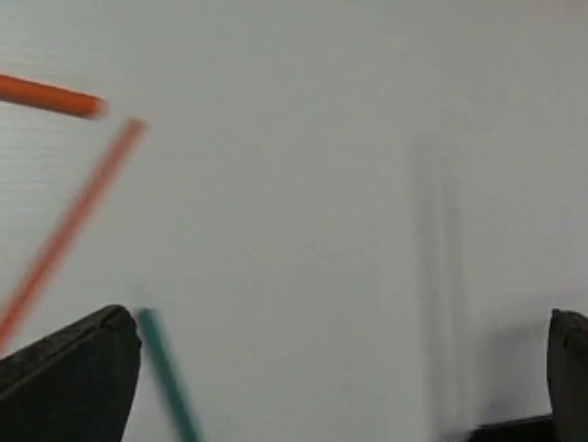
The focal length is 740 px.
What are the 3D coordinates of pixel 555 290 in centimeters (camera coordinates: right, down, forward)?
(17.5, 4.7, 47.9)

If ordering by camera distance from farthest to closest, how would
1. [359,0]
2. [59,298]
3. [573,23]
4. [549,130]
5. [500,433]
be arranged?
[573,23]
[549,130]
[359,0]
[500,433]
[59,298]

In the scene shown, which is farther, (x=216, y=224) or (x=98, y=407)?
(x=216, y=224)

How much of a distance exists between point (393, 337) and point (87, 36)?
0.206 metres

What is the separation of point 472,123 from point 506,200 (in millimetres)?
54

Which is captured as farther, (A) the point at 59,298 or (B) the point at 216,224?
(B) the point at 216,224

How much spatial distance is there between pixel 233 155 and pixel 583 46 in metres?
0.326

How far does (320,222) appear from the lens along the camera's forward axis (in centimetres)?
35.9

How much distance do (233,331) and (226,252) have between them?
3.4cm

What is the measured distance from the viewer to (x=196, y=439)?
307mm

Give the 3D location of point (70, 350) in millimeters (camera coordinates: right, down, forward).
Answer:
(-35, 21, 120)

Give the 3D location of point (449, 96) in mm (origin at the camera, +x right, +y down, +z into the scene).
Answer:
(92, -73, 429)

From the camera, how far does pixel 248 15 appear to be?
1.127 ft

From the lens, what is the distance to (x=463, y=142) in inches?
16.98

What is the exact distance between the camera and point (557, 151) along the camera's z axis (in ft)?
1.623

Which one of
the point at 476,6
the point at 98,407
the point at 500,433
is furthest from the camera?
the point at 476,6

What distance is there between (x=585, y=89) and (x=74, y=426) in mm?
492

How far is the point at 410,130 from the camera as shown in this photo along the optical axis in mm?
405

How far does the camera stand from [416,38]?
0.413m

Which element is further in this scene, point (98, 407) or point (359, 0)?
point (359, 0)

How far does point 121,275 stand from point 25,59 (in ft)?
0.285

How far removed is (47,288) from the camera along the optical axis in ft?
0.907

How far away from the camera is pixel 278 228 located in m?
0.344
